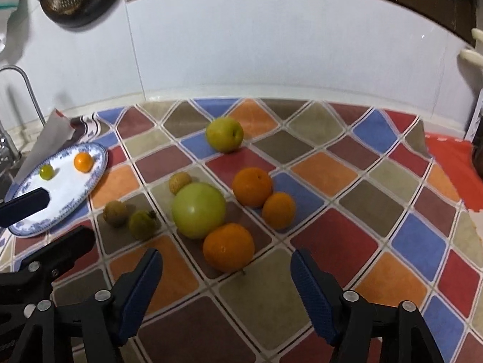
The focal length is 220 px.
(1) What's the grasp width for the small orange citrus at pixel (x=230, y=247)?
Solution: around 4.0 centimeters
(2) Please tell me the depth of the diamond-patterned cloth at pixel (x=381, y=218) as seen from the camera.
Solution: around 19.5 centimeters
(3) which is deeper the small orange citrus at pixel (x=230, y=247) or the small green fruit at pixel (x=142, y=224)
Solution: the small green fruit
(4) Could you estimate how far the large green apple at pixel (x=198, y=206) is from the camera?
Solution: around 17.7 centimeters
